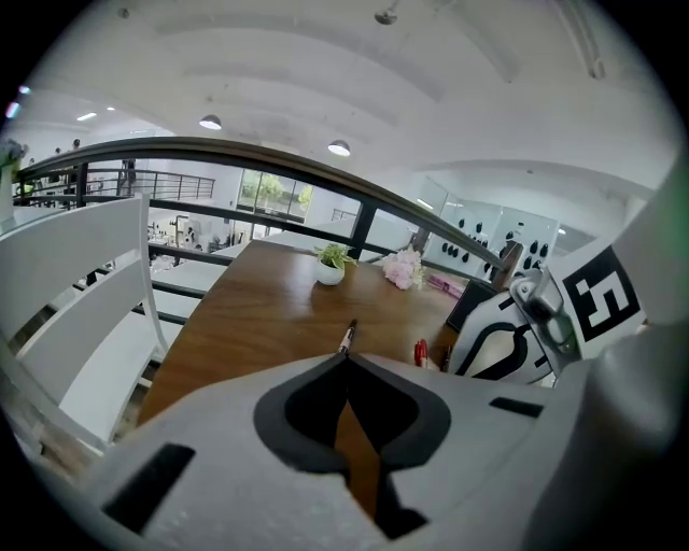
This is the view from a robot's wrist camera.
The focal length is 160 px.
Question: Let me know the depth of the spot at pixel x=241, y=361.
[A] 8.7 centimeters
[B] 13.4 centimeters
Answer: B

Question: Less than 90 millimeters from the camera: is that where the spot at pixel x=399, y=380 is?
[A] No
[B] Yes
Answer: B

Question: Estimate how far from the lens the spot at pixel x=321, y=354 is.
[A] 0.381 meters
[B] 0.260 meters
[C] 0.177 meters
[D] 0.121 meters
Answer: C

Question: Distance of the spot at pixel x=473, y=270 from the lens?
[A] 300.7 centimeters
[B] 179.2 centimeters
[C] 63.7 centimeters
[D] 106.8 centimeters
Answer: A

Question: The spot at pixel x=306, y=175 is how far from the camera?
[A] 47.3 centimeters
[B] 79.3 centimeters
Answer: A

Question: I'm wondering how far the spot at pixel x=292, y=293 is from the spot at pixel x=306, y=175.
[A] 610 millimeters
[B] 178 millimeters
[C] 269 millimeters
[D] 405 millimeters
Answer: D

